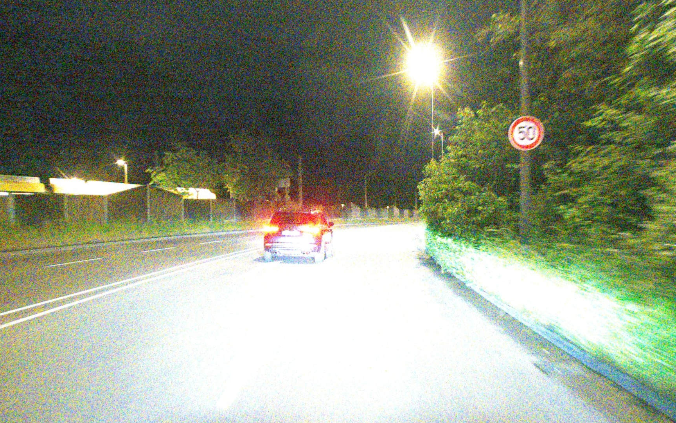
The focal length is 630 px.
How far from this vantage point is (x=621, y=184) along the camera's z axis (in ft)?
34.1

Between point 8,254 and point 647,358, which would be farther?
point 8,254

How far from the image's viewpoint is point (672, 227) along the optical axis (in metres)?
4.99

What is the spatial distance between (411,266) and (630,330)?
1329cm

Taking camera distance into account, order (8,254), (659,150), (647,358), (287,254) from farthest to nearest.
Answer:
(8,254)
(287,254)
(659,150)
(647,358)

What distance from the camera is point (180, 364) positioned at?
6.40 metres

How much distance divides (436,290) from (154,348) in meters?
7.21

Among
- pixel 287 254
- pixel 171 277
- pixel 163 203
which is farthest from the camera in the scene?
pixel 163 203

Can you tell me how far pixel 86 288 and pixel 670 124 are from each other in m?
10.6

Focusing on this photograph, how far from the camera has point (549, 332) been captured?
7.86m

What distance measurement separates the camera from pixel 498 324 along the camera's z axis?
29.6ft

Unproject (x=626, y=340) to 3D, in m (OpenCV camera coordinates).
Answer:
(2.65, 1.13, 5.76)

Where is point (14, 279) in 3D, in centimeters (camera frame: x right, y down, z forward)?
(-693, 139, 1365)

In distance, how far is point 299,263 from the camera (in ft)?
61.5

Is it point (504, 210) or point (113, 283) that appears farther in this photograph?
point (504, 210)

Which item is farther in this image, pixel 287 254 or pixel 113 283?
pixel 287 254

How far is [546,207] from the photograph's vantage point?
1206 centimetres

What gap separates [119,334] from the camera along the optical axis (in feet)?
25.6

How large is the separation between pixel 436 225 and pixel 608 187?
10.1 meters

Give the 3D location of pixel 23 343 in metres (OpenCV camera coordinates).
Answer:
(-3.59, 1.43, 7.28)

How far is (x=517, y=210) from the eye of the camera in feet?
52.0

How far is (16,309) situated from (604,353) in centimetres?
824

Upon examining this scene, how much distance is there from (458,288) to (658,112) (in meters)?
5.40
